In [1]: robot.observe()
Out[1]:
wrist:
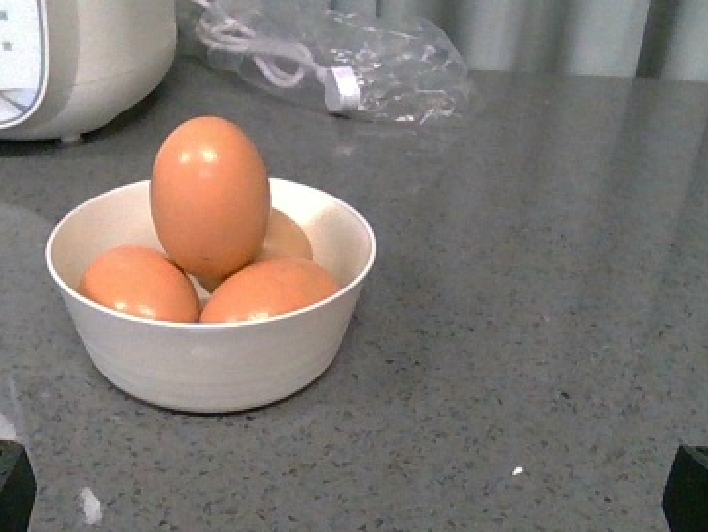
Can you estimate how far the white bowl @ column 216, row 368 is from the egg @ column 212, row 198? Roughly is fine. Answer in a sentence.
distance from the egg @ column 212, row 198 to the white bowl @ column 216, row 368 is roughly 58 millimeters

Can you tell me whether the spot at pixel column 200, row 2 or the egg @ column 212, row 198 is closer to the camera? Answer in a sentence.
Of the spot at pixel column 200, row 2 and the egg @ column 212, row 198, the lower depth value goes to the egg @ column 212, row 198.

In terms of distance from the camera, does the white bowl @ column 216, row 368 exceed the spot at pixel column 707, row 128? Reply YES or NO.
NO

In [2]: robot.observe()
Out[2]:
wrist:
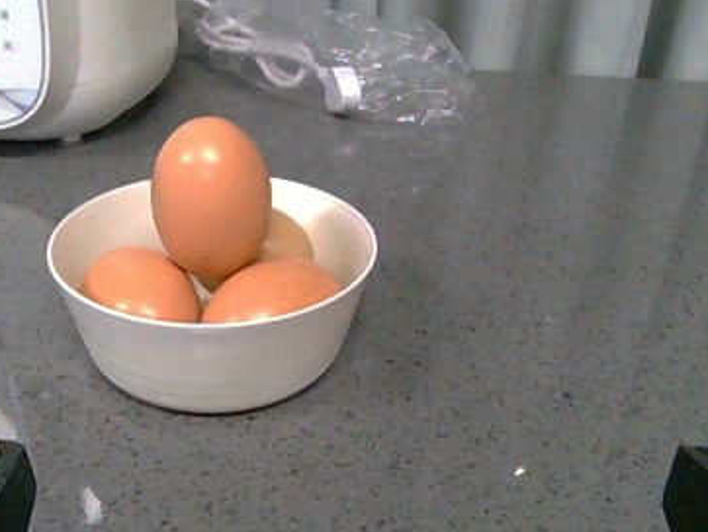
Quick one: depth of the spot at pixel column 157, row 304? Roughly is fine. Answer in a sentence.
The camera is separated from the spot at pixel column 157, row 304 by 262 millimeters.

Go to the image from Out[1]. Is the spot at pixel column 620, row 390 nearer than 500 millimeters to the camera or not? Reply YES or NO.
YES

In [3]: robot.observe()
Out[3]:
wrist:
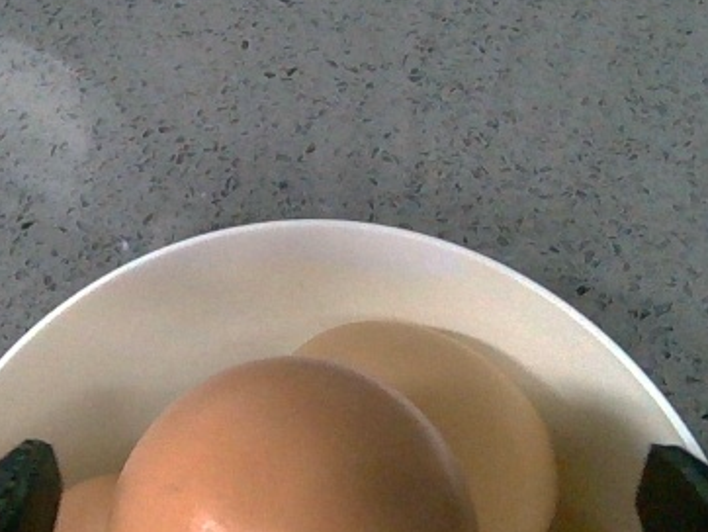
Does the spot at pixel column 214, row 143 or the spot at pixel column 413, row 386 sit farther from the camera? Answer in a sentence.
Of the spot at pixel column 214, row 143 and the spot at pixel column 413, row 386, the one farther from the camera is the spot at pixel column 214, row 143.

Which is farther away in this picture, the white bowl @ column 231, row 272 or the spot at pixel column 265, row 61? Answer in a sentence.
Ranking the white bowl @ column 231, row 272 and the spot at pixel column 265, row 61 by depth, the farther comes out as the spot at pixel column 265, row 61.

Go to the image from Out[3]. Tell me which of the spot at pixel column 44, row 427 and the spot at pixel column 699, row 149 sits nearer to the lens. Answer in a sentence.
Of the two, the spot at pixel column 44, row 427 and the spot at pixel column 699, row 149, the one nearest the camera is the spot at pixel column 44, row 427.

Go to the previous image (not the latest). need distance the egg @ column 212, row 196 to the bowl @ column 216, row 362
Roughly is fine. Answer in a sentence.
Going straight from the egg @ column 212, row 196 to the bowl @ column 216, row 362 covers 57 millimeters.

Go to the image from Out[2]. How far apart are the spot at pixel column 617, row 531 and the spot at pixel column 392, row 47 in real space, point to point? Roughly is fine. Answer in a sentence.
The estimated distance from the spot at pixel column 392, row 47 to the spot at pixel column 617, row 531 is 420 millimeters.

